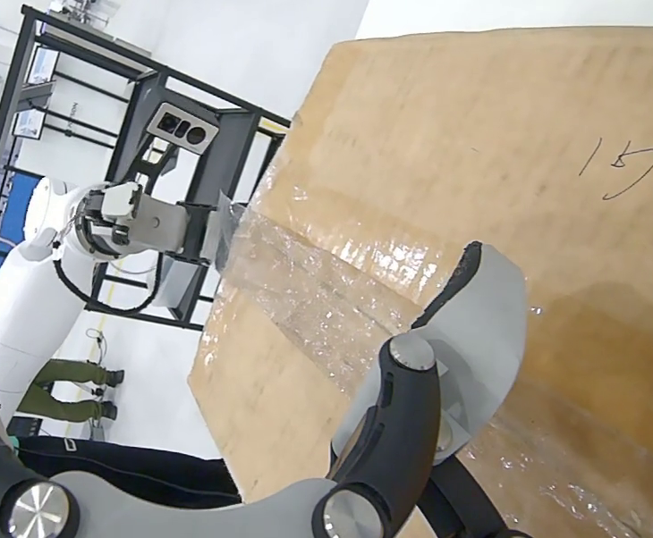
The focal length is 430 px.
From the viewpoint of this photo, the spot at column 402, row 454 is 0.07 m away.
From the camera's viewpoint, the closer of the spot at column 537, row 438 and the spot at column 477, row 2 is the spot at column 537, row 438.
Straight-line distance, the spot at column 477, row 189 to the spot at column 557, row 221: 0.03 m.
Weighing the spot at column 477, row 189 against the spot at column 307, row 364 for camera distance, the nearer is the spot at column 477, row 189.
